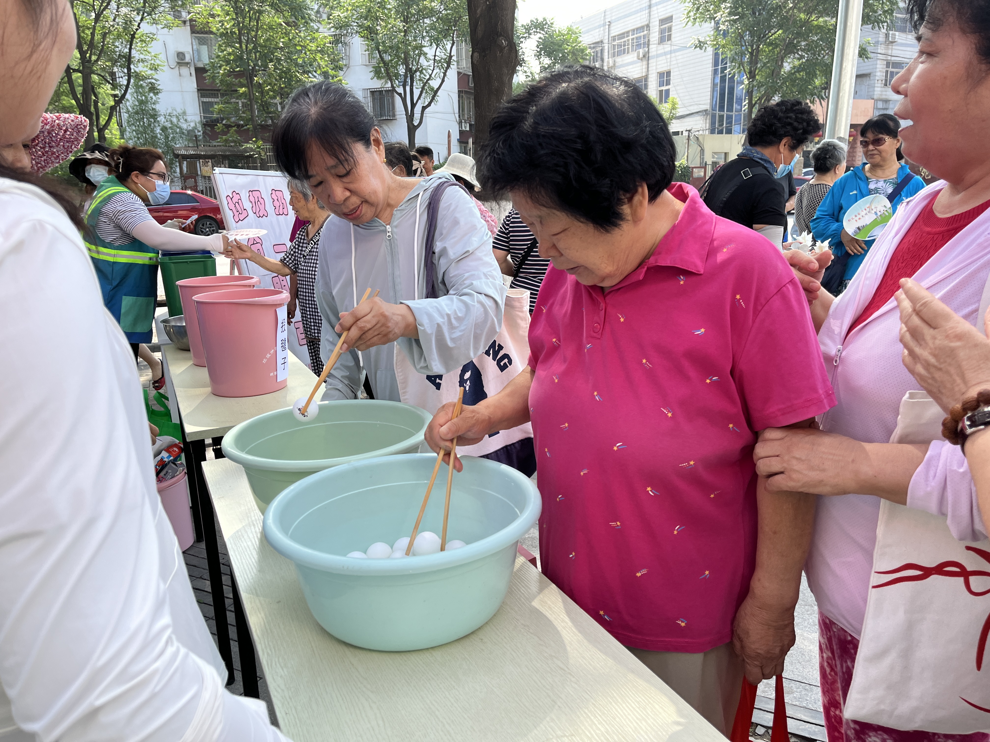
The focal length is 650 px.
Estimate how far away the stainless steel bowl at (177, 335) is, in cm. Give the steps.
Opposite edges: (174, 316), (182, 350)
Real size ~ 17.8 cm
Size in the image = sqrt((182 - 174)**2 + (350 - 316)**2) = 35 px
Depth = focal length * real size / size in the image = 650 * 17.8 / 35 = 330.6 cm
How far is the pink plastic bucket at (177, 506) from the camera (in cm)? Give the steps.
Opposite edges: (171, 478), (182, 551)
Real size ~ 35.8 cm
Size in the image = sqrt((182 - 171)**2 + (551 - 478)**2) = 74 px
Depth = focal length * real size / size in the image = 650 * 35.8 / 74 = 314.5 cm
